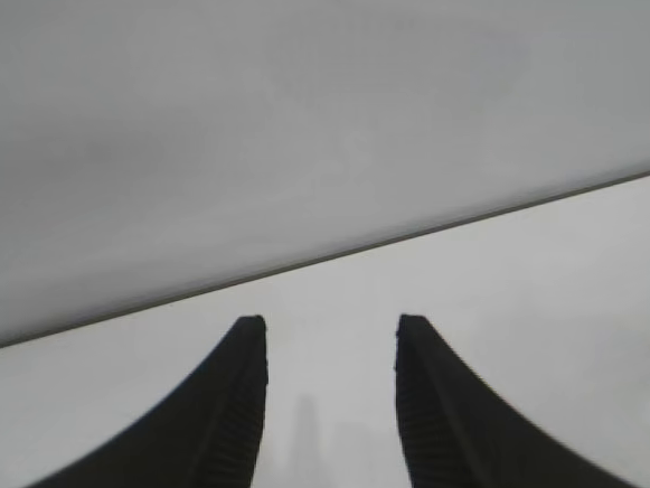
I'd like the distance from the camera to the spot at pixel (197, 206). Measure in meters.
Roughly 0.264 meters from the viewpoint.
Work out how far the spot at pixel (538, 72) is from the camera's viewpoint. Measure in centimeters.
25.4 centimeters.
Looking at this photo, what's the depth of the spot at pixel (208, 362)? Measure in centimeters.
Maybe 9.9 centimeters.
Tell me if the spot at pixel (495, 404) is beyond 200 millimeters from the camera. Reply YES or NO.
NO.
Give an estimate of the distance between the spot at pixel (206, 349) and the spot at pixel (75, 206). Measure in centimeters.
9.9 centimeters or so.
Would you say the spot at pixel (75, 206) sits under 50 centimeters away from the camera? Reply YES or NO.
YES.
